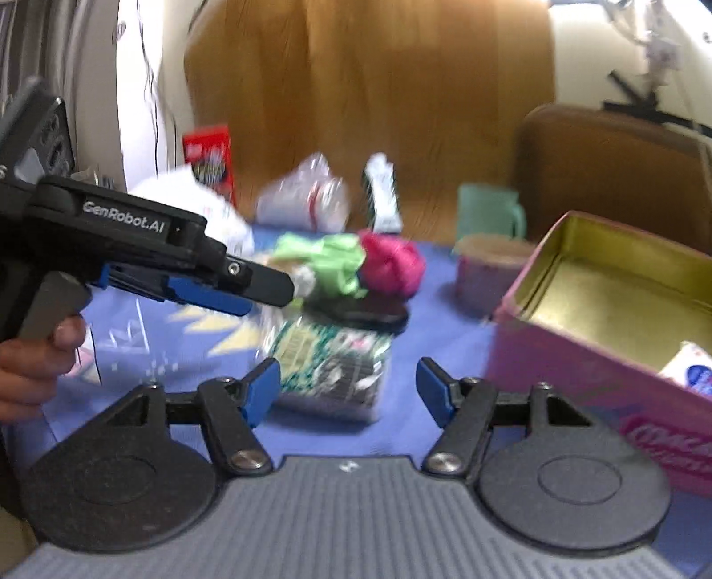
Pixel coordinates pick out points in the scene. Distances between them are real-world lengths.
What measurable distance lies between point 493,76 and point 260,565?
0.538m

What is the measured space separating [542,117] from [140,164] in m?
0.906

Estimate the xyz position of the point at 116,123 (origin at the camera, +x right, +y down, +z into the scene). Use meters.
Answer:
(-0.593, -0.423, 0.634)

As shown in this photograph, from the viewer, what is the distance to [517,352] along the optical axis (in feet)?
0.522

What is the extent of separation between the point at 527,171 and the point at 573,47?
0.218 metres

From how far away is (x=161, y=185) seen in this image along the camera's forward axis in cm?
37.2

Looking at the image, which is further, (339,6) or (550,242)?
(339,6)

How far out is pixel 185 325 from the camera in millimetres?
294

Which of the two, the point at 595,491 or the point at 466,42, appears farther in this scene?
the point at 466,42

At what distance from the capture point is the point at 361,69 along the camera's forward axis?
18.36 inches

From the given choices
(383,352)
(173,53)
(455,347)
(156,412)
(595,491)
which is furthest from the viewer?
(173,53)

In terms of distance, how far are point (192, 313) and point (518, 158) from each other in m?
0.473

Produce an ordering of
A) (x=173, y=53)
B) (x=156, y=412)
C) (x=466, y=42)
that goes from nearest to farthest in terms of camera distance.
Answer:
(x=156, y=412), (x=466, y=42), (x=173, y=53)

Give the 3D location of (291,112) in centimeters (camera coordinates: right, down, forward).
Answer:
(-10.3, -33.1, 56.4)

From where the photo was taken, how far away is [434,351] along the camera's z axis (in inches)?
9.72

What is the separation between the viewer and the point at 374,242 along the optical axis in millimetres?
305

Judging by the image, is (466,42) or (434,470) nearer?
(434,470)

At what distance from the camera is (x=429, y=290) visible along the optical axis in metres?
0.337

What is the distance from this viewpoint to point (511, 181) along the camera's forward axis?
1.429ft

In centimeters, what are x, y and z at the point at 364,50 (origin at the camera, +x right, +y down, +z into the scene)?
(3.1, -38.9, 44.7)

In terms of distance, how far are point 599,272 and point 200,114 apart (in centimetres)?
84.9

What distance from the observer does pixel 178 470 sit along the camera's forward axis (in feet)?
0.161

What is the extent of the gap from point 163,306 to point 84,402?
153mm
